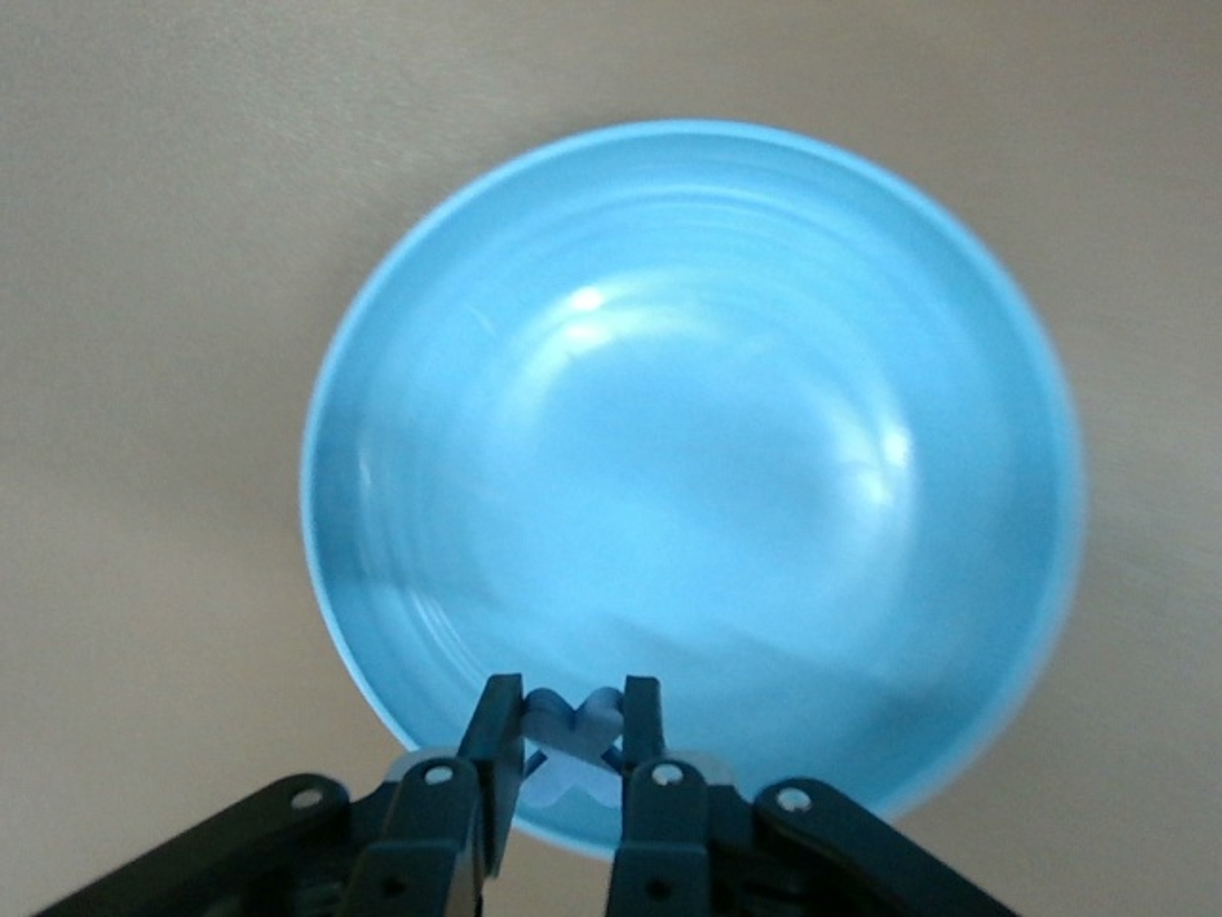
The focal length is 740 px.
Q: the blue plate at (x=688, y=480) or the light blue letter at (x=571, y=726) nearer to camera
A: The light blue letter
Q: Let me know whether the blue plate at (x=688, y=480) exceeds 40 cm in width.
A: No
Q: Find the distance between the light blue letter at (x=571, y=726) and the blue plate at (x=688, y=480). I need it in centimeters.
A: About 8.3 cm
